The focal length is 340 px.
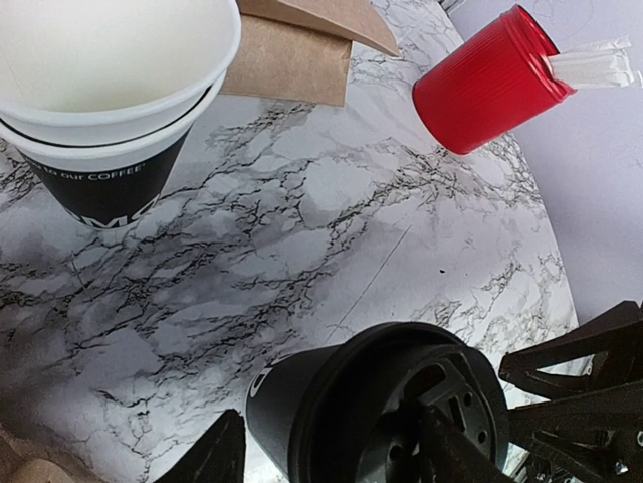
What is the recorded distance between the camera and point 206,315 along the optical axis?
7.19 inches

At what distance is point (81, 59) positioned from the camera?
0.106 metres

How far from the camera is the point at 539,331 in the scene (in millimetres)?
362

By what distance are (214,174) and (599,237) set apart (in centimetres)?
55.9

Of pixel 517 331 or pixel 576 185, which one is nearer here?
pixel 517 331

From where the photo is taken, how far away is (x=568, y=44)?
403 mm

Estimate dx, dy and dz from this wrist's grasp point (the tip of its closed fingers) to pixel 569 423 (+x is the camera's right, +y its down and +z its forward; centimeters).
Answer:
(9.5, 1.6, 0.6)

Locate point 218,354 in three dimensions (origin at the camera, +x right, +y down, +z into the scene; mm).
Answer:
(-62, 60, 180)

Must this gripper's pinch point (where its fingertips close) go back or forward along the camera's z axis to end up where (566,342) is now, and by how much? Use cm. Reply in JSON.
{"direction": "forward", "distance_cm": 3.4}

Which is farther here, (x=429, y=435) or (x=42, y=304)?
(x=42, y=304)

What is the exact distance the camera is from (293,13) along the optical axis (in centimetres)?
17.2

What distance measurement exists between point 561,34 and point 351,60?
425 mm

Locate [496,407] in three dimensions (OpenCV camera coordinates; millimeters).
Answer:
(64, 60, 108)

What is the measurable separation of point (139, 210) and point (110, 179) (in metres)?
0.057

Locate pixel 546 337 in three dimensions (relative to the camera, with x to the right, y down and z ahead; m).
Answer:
(0.284, 0.116, 0.369)

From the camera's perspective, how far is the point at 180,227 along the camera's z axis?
0.614 feet

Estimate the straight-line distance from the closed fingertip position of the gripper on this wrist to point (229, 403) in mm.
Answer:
106

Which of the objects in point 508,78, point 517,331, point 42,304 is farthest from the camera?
point 517,331

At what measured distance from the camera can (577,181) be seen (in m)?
0.443

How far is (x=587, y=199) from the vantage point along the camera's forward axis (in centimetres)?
43.6

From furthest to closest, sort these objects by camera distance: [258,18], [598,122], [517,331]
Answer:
1. [598,122]
2. [517,331]
3. [258,18]

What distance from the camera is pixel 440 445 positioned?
7.2cm

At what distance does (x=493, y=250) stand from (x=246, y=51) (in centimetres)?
31.1

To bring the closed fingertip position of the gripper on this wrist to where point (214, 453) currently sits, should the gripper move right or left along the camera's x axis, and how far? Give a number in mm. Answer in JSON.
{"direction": "left", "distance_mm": 28}

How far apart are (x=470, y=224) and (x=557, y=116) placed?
0.326 metres

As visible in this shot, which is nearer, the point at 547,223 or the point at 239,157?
the point at 239,157

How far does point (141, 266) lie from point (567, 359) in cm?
22.7
